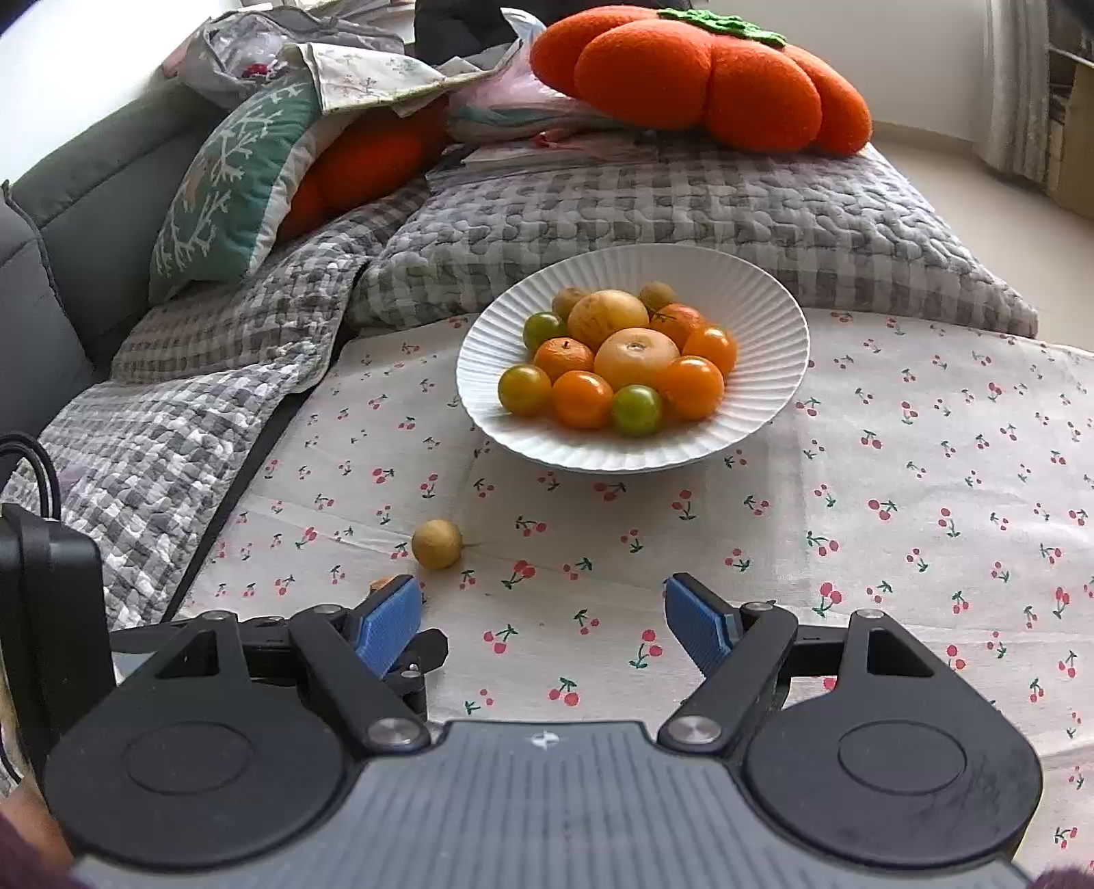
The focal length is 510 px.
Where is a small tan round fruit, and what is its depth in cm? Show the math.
Pixel: (438, 541)
Endpoints: (436, 519), (436, 569)
Size in pixels = 569 − 519 = 50 px
Real size ≈ 2.6 cm
Depth = focal length × real size ÷ size in pixels = 510 × 2.6 ÷ 50 = 26.5 cm
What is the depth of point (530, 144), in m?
0.504
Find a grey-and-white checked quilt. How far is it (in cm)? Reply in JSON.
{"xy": [841, 230], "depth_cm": 30.1}
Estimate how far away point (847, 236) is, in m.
0.298
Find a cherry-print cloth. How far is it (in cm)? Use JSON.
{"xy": [921, 483], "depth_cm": 22.5}
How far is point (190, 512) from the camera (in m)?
0.309
